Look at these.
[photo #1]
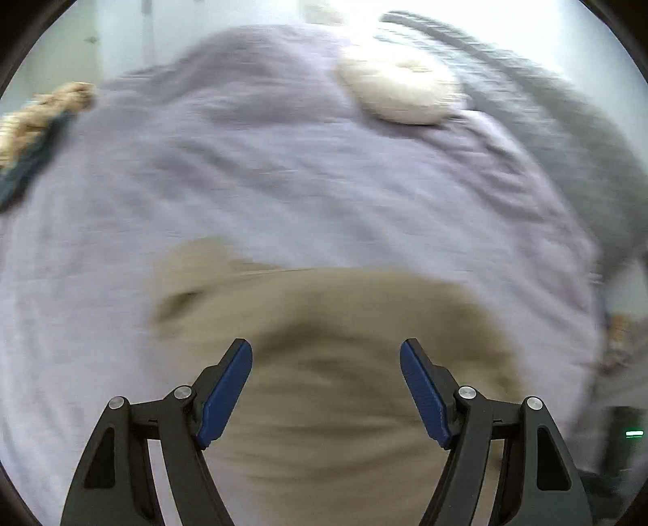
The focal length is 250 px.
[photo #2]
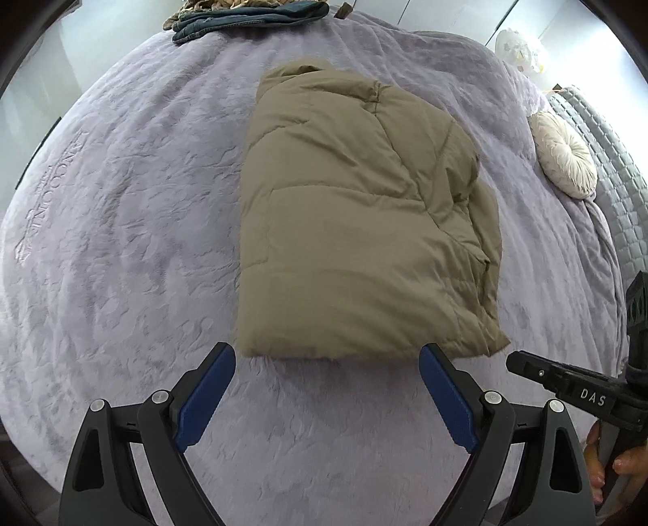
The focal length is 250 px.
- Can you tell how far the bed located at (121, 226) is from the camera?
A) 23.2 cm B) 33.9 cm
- A
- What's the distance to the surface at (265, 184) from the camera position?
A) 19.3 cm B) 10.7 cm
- A
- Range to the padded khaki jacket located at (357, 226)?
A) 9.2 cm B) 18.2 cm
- B
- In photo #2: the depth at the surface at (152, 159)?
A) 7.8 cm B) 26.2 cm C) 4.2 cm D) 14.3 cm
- B
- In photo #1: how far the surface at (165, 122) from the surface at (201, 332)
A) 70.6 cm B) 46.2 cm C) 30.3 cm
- B
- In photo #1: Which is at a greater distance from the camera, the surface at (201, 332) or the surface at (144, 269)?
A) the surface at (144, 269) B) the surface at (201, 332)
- A
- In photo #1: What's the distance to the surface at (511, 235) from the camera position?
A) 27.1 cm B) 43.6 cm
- B
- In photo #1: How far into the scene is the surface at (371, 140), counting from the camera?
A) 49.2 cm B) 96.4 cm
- A
